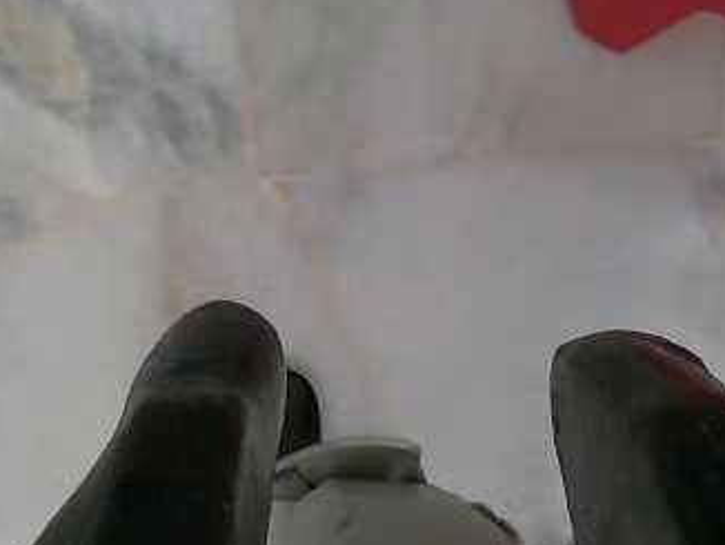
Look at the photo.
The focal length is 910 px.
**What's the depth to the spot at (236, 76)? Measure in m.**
0.647

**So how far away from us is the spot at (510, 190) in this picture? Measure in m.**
0.666

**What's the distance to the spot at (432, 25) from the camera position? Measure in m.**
0.665

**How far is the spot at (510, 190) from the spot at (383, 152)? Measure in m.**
0.096

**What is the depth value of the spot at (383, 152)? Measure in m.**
0.656

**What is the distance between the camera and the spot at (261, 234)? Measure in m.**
0.642

